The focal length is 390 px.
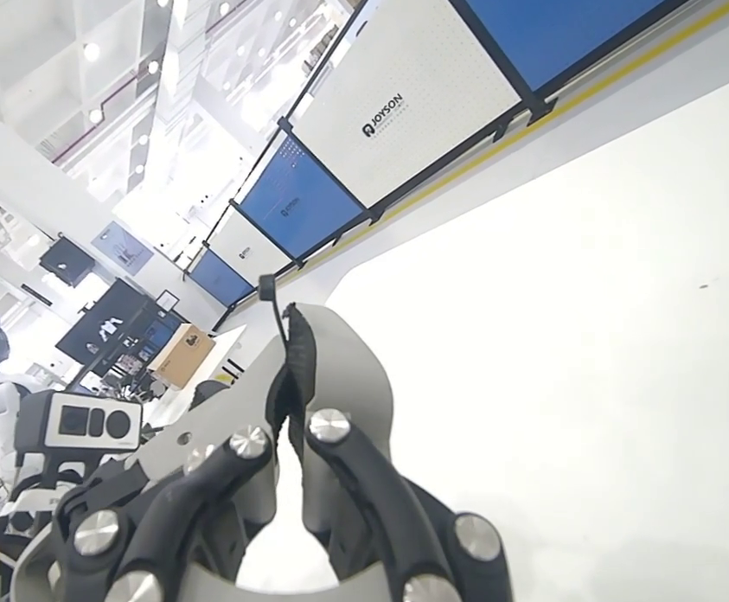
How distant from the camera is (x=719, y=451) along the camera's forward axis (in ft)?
0.62

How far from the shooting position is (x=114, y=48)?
4.08 meters

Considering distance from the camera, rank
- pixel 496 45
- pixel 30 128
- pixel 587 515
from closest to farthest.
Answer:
pixel 587 515, pixel 496 45, pixel 30 128

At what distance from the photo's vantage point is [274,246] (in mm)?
3650

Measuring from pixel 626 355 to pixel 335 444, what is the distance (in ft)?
0.78

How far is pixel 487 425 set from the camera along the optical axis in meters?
0.28

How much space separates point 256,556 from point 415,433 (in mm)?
214

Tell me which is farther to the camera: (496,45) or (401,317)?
(496,45)

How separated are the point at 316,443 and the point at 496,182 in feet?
6.88

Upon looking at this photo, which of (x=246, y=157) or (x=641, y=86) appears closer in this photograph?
(x=641, y=86)

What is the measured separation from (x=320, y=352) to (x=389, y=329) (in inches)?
14.85

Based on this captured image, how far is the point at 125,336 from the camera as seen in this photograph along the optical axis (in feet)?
8.71

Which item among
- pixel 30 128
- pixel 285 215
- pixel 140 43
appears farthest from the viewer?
pixel 140 43

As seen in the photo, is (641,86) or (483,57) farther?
(483,57)

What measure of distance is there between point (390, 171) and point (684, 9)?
1.41 m

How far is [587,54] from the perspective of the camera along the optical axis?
6.141 feet

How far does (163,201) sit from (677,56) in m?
5.33

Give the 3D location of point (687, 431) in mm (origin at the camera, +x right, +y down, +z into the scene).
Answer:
(154, 64, 203)

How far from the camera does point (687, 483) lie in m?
0.19

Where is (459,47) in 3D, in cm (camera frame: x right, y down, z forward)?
(42.9, -119.4, 201.1)

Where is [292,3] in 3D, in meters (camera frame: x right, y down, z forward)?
(-0.974, -3.793, 5.202)

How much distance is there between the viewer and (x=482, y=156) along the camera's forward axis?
232.4cm

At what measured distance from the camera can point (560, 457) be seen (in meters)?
0.23
